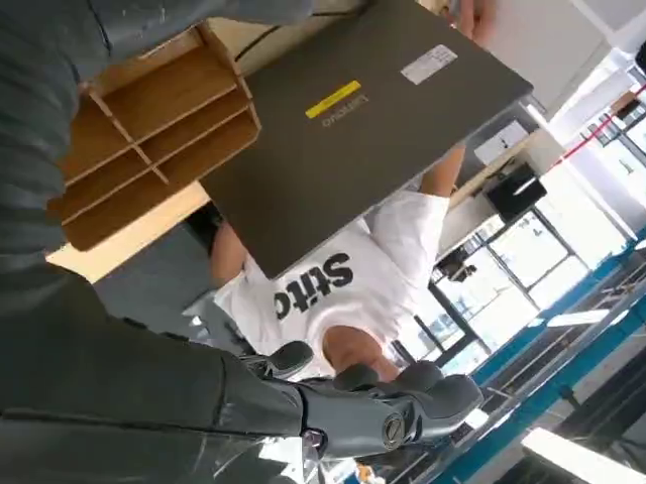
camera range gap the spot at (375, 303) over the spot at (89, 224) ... 58.9 cm
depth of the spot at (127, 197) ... 40.9 cm
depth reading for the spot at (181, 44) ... 39.5 cm
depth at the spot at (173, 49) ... 39.5 cm
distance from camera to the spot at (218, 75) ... 39.2 cm
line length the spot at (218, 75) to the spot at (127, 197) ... 13.7 cm
